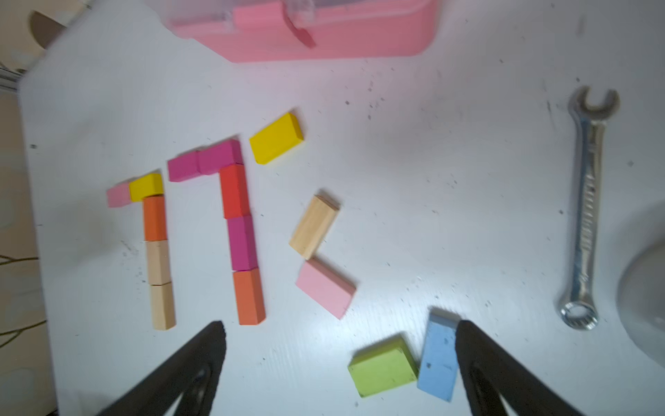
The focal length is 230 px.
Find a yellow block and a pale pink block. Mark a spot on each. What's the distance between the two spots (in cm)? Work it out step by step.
Yellow block: at (280, 136), depth ≈ 25.7 cm
Pale pink block: at (326, 288), depth ≈ 24.2 cm
Difference in the image plane ≈ 16.0 cm
Depth difference = 25.7 − 24.2 = 1.5 cm
Straight-line distance = √(difference in the image plane² + depth difference²) = √(16.0² + 1.5²) = 16.1 cm
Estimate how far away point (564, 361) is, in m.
0.183
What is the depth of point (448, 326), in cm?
20.1
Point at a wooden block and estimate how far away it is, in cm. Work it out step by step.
Position in the image: (317, 220)
Edge pixels: (298, 253), (327, 201)
Size in pixels = √((327 − 298)² + (253 − 201)²) = 60 px
Real size ≈ 6.1 cm
Depth = focal length × real size / size in pixels = 230 × 6.1 / 60 = 23.4 cm
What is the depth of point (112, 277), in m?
0.393
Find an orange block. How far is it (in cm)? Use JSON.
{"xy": [153, 202], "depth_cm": 34.0}
